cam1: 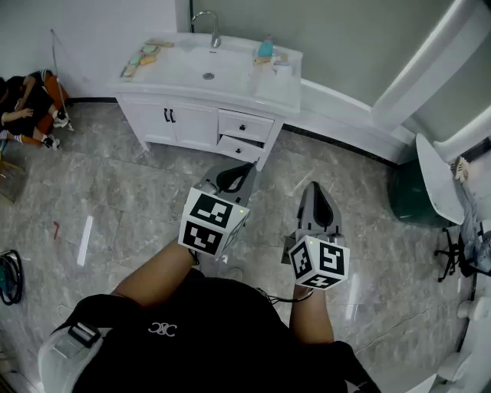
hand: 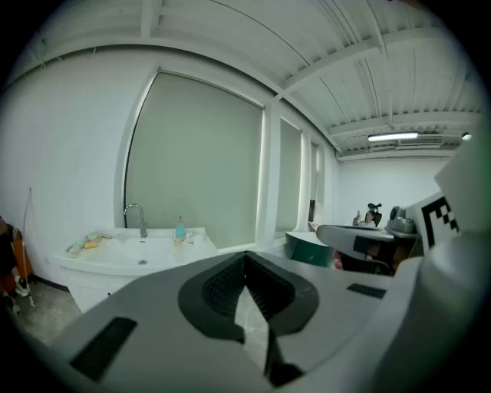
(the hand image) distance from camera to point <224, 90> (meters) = 1.19
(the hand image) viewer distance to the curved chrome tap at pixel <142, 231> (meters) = 0.65
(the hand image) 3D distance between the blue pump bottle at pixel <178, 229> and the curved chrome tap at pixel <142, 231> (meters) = 0.27
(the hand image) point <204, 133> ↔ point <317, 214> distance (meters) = 2.82
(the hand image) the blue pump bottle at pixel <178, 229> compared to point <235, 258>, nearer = point <235, 258>
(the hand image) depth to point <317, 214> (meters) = 2.50
